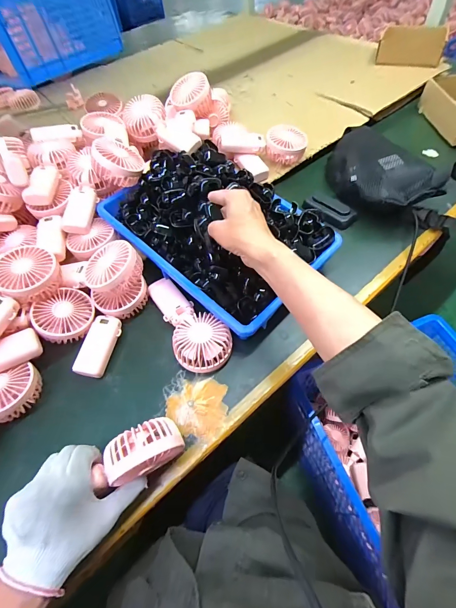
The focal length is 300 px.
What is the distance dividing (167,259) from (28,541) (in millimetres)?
366

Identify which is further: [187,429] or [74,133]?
[74,133]

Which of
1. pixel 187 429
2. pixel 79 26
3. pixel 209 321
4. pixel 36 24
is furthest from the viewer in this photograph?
pixel 79 26

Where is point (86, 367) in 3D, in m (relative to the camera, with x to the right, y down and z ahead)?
(-0.209, 0.094, 0.439)

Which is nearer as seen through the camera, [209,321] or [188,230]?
[209,321]

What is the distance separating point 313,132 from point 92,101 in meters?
0.53

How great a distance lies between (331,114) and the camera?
29.49 inches

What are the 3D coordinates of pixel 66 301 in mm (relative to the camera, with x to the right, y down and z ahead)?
(-255, -4, 471)

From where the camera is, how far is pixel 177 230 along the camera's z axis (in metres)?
0.49

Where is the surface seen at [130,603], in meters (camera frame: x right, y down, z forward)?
(-0.121, 0.370, 0.369)

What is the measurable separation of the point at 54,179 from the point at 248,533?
2.094 feet

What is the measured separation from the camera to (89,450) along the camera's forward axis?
0.34 m

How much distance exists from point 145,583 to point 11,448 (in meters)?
0.25

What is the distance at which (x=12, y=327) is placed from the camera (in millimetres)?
430

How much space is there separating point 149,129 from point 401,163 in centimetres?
48.9

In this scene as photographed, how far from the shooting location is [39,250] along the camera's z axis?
462 mm

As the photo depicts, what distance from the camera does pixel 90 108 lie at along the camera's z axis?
2.294 ft

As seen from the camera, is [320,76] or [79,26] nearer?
[320,76]

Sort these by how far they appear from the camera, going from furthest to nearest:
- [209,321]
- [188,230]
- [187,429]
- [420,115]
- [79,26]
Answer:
[79,26], [420,115], [188,230], [209,321], [187,429]

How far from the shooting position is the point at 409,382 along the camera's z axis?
232 mm

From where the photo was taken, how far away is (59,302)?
18.34 inches

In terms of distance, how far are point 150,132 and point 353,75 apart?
2.070ft

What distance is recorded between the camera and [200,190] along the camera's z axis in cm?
48.5
